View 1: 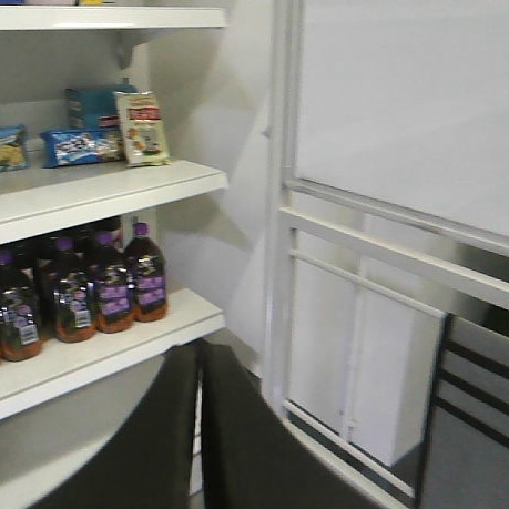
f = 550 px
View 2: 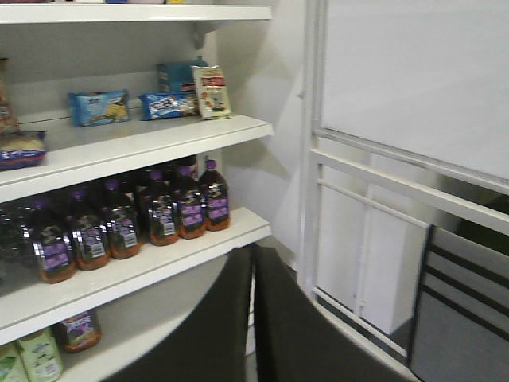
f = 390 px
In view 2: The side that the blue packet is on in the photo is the left.
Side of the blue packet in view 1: left.
